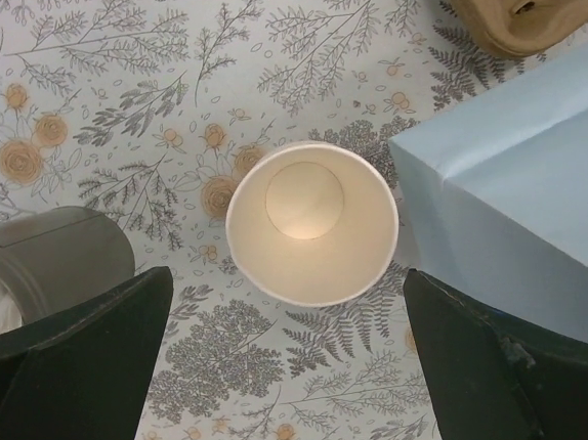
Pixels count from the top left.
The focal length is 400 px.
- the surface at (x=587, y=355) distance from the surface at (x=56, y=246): 29.7 cm
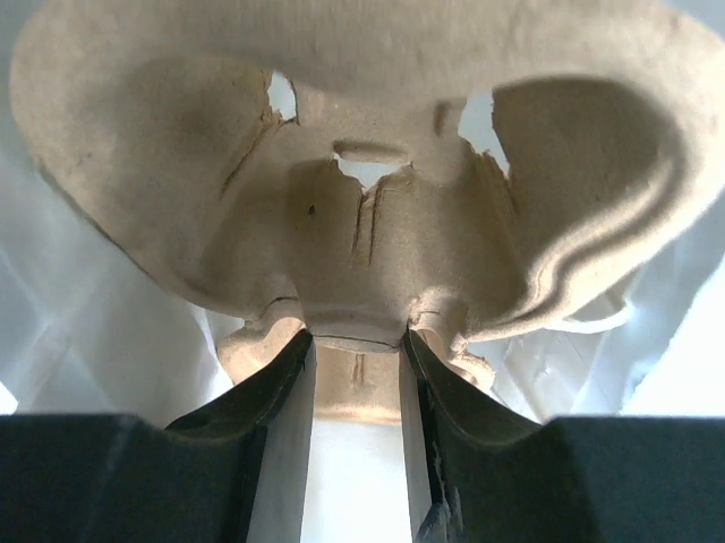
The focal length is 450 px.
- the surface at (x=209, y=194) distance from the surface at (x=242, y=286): 2.9 cm
